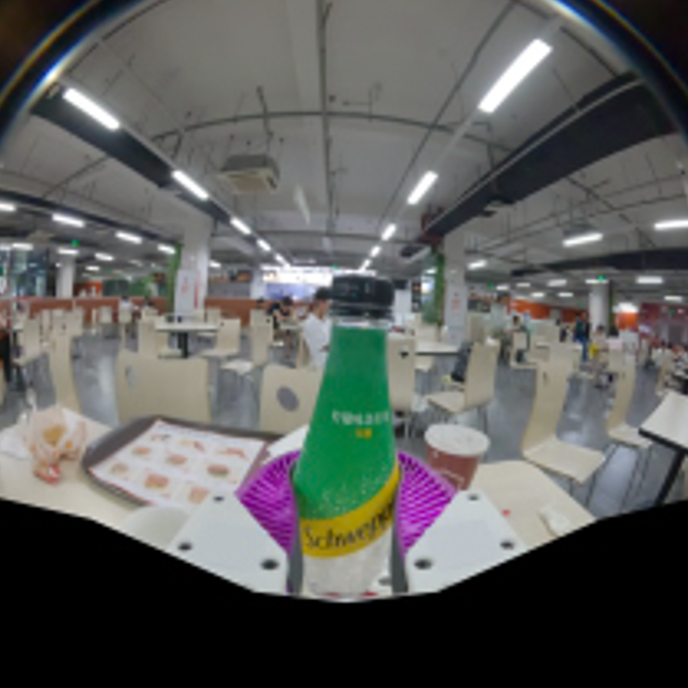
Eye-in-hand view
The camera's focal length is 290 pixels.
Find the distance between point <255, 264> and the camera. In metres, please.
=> The distance from the camera to point <255, 264> is 7.155 m.
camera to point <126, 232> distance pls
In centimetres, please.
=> Point <126, 232> is at a depth of 515.1 cm.
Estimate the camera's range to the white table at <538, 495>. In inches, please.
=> From the lens, the white table at <538, 495> is about 13.3 in away.
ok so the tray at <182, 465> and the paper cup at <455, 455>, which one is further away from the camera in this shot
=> Of the pair the tray at <182, 465> and the paper cup at <455, 455>, the one farther out is the tray.
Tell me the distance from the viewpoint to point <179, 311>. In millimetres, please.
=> From the lens, point <179, 311> is about 6275 mm away.
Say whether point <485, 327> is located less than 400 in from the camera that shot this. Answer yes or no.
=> Yes.
